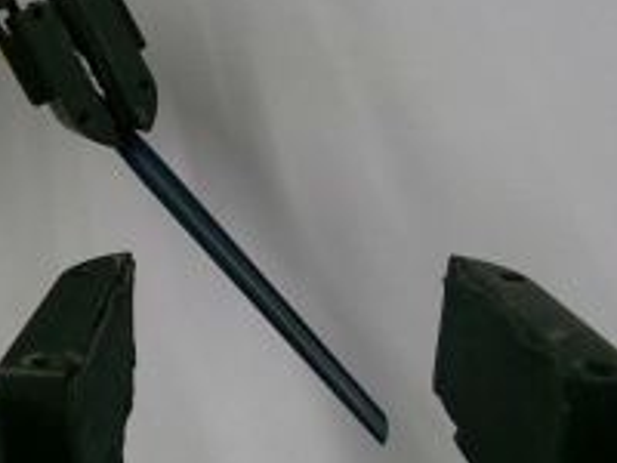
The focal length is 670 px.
which one closer to camera, the surface at (418, 260) or the surface at (78, 75)? surface at (78, 75)
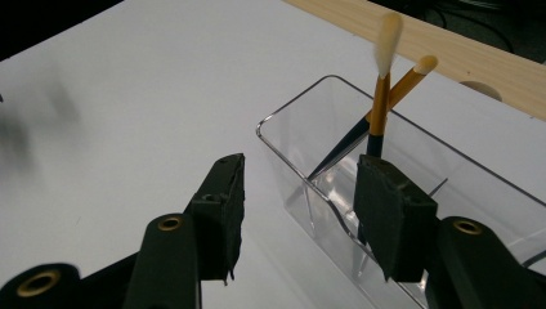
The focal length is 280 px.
which one closer to camera, the surface at (174, 26) or the surface at (465, 13)? surface at (174, 26)
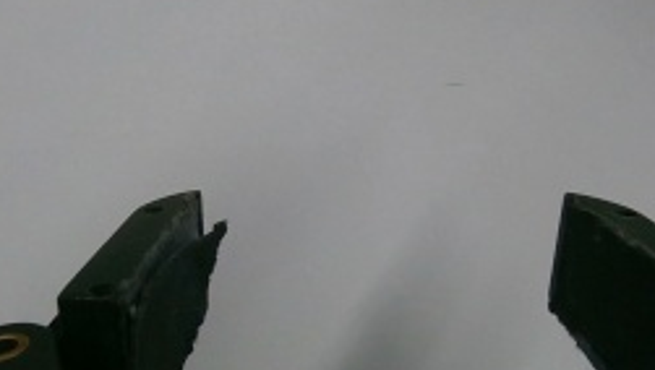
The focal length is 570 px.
which one closer to camera, the surface at (139, 69) or the surface at (270, 277)? surface at (270, 277)
